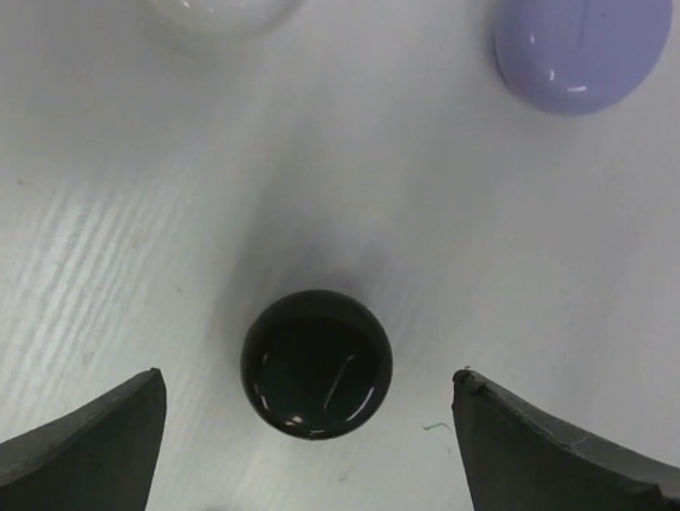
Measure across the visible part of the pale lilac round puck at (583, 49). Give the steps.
True span ≈ 4.7 cm
Opposite edges: (496, 49), (662, 49)
Apparent span = 662 - 496 = 166 px
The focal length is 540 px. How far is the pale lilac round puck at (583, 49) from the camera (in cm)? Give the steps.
Distance = focal length * true span / apparent span = 540 * 4.7 / 166 = 15.3 cm
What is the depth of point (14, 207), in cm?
16.7
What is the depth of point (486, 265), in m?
0.185
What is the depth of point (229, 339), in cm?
18.3
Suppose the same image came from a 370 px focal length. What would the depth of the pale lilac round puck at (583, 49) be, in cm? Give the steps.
Distance = focal length * true span / apparent span = 370 * 4.7 / 166 = 10.5 cm
